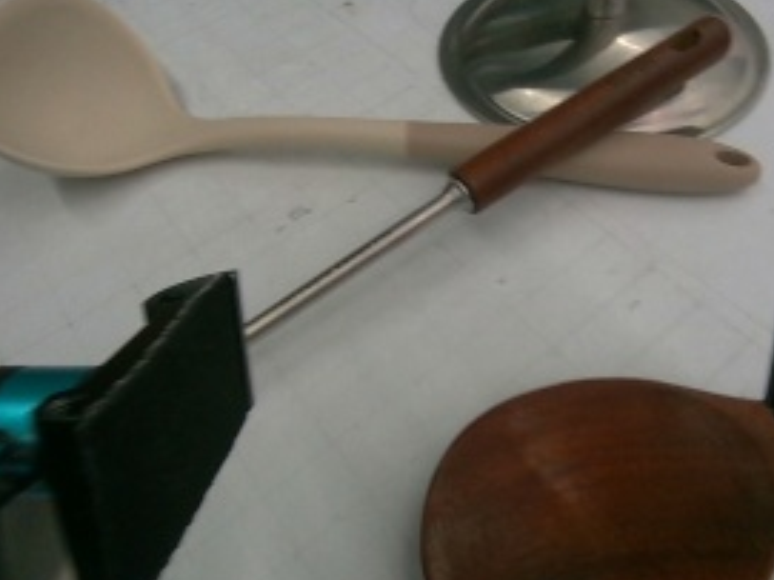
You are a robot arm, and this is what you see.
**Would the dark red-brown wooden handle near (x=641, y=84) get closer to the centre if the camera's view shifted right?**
Yes

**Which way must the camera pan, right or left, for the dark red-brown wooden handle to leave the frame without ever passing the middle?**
Left

